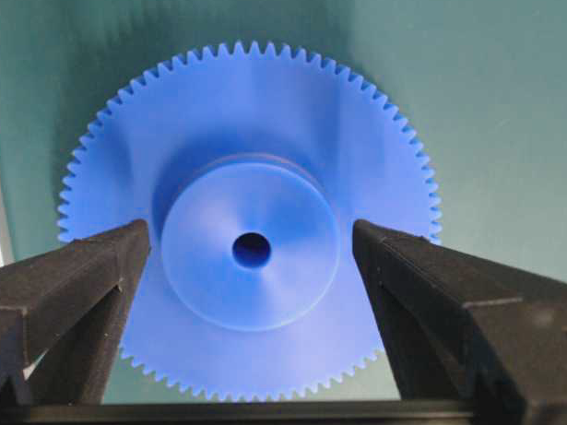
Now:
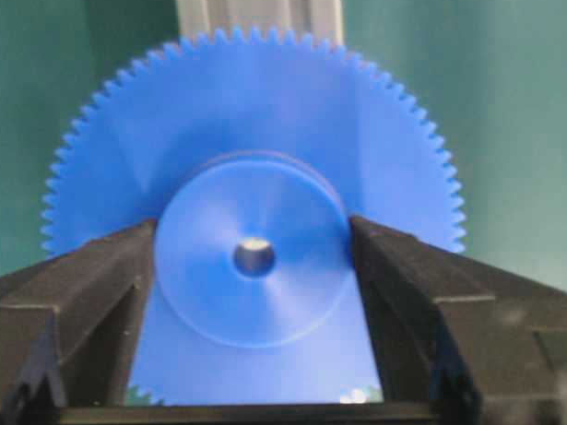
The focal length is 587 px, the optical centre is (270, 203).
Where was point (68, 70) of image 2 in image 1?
out of view
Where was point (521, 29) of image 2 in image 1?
out of view
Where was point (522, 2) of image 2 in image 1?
out of view
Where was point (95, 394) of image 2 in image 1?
on the gripper
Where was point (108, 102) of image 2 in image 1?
moved
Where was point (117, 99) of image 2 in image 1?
moved
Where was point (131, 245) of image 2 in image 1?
moved
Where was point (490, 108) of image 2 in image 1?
out of view
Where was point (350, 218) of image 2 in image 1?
moved
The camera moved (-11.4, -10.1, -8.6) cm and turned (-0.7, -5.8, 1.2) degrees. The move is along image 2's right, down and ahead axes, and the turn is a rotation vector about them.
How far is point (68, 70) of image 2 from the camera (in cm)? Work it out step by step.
Match in image 1: out of view, so can't triangulate
Estimated depth: about 25.4 cm
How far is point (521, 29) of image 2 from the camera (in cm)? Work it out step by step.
Match in image 1: out of view, so can't triangulate
Estimated depth: about 23.8 cm
